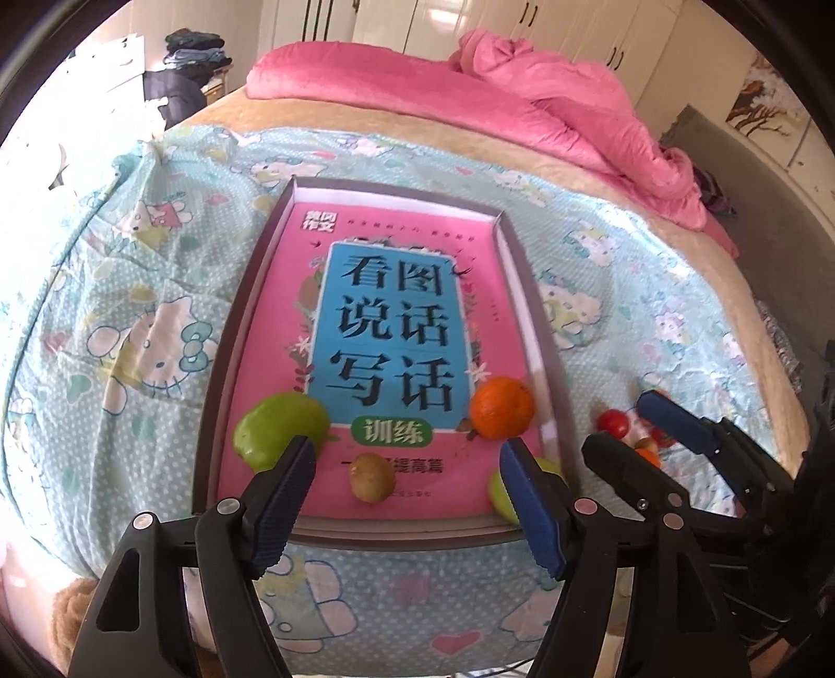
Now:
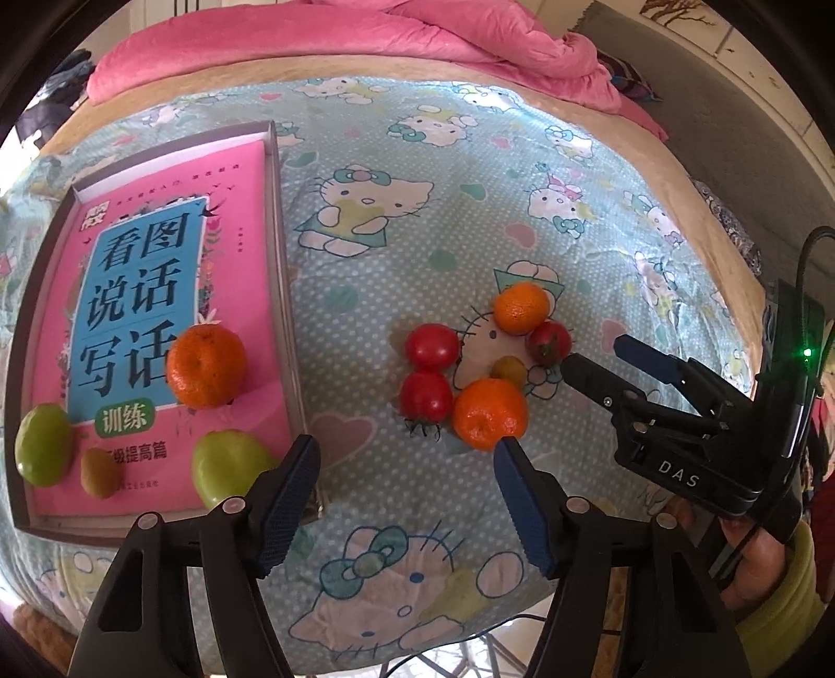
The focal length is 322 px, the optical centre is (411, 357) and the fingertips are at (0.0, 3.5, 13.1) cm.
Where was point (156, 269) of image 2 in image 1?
[421, 308]
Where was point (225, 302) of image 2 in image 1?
[493, 359]
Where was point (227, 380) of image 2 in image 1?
[524, 423]
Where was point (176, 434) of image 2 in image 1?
[454, 455]
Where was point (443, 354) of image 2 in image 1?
[623, 430]
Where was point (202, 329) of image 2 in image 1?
[513, 380]
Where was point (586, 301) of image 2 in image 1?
[683, 407]
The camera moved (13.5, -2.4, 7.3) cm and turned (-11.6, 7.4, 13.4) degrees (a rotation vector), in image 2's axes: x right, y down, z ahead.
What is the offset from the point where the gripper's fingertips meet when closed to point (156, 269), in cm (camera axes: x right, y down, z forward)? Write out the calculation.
In image 1: (421, 308)
Lens distortion: too large to triangulate
Estimated depth ≈ 16.2 cm
Right of the camera ≈ -17.3 cm
Down from the camera ≈ -5.9 cm
From the fingertips = (right, down, depth) - fingertips = (-17.3, -5.9, 16.2) - (0.0, 3.5, 13.1) = (-17.3, -9.4, 3.1) cm
If I closed now, would that point be between the fingertips? no
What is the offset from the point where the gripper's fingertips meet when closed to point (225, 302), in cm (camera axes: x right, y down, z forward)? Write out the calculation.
In image 1: (493, 359)
Lens distortion: too large to triangulate
Estimated depth ≈ 16.8 cm
Right of the camera ≈ -11.1 cm
Down from the camera ≈ -3.3 cm
From the fingertips = (right, down, depth) - fingertips = (-11.1, -3.3, 16.8) - (0.0, 3.5, 13.1) = (-11.1, -6.8, 3.7) cm
If I closed now, would that point be between the fingertips? no
